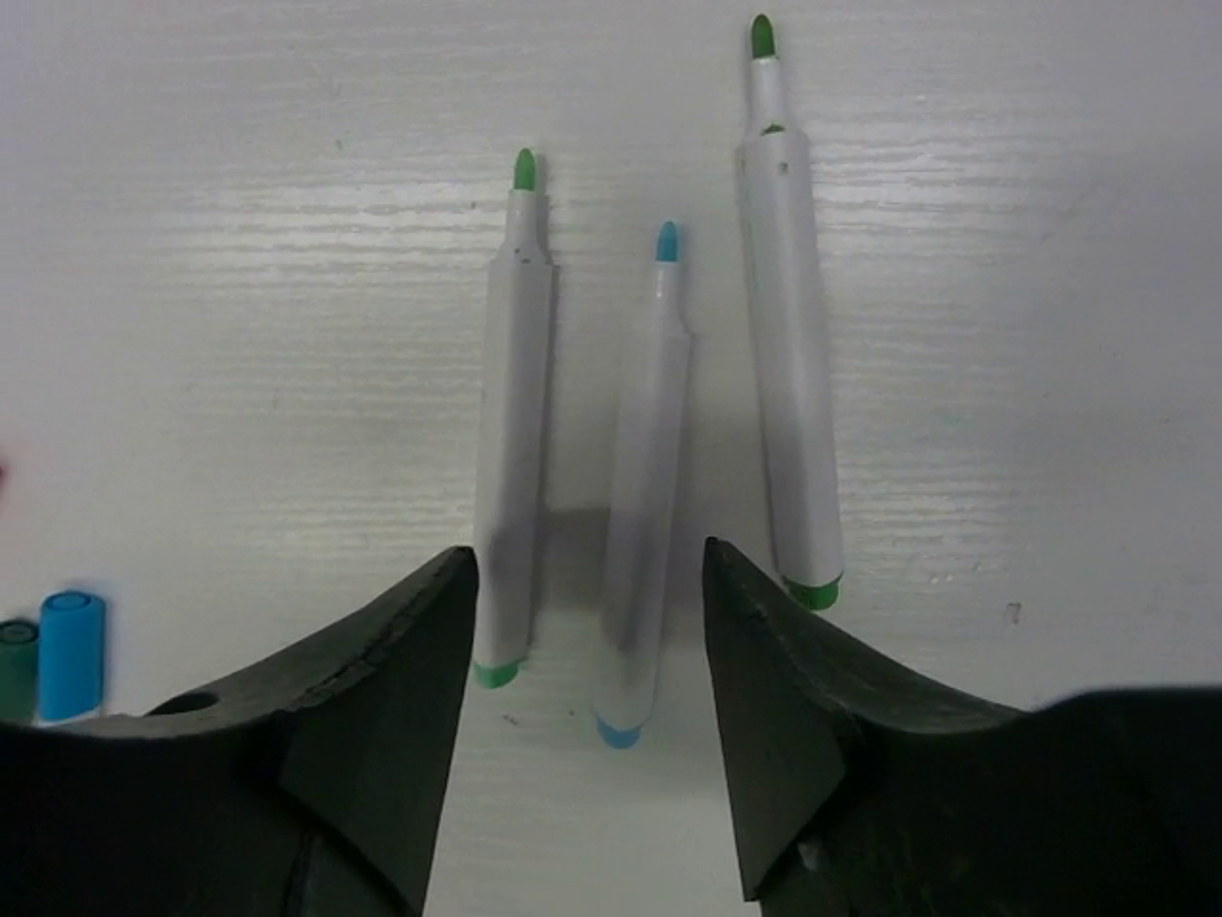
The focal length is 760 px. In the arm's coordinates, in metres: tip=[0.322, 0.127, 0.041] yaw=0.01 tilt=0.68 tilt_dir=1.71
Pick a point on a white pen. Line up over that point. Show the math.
White pen: pixel (652, 396)
Going straight down, the gripper lands at: (598, 539)
Error right in the picture ≈ 0.012 m
Error up in the picture ≈ 0.032 m
Picture right, in the arm's axes = (cos(yaw), sin(yaw)) = (cos(0.01), sin(0.01)) = (1.000, 0.010)
Picture up, in the arm's axes = (-sin(yaw), cos(yaw)) = (-0.010, 1.000)
Move = error right · picture right + error up · picture up = 0.012 · (1.000, 0.010) + 0.032 · (-0.010, 1.000) = (0.012, 0.032) m
Goal = tip + move = (0.322, 0.127) + (0.012, 0.032) = (0.334, 0.159) m
Distance to move = √(0.012² + 0.032²) = 0.034 m
Lined up to begin with (within 0.02 m)? 0.034 ≥ 0.02, so no
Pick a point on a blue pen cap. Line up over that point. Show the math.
Blue pen cap: pixel (73, 616)
Going straight down, the gripper lands at: (598, 539)
Error right in the picture ≈ -0.126 m
Error up in the picture ≈ -0.020 m
Picture right, in the arm's axes = (cos(yaw), sin(yaw)) = (cos(0.01), sin(0.01)) = (1.000, 0.010)
Picture up, in the arm's axes = (-sin(yaw), cos(yaw)) = (-0.010, 1.000)
Move = error right · picture right + error up · picture up = -0.126 · (1.000, 0.010) + (-0.020) · (-0.010, 1.000) = (-0.126, -0.021) m
Goal = tip + move = (0.322, 0.127) + (-0.126, -0.021) = (0.196, 0.106) m
Distance to move = √((-0.126)² + (-0.021)²) = 0.128 m
Lined up to begin with (within 0.02 m)? 0.128 ≥ 0.02, so no
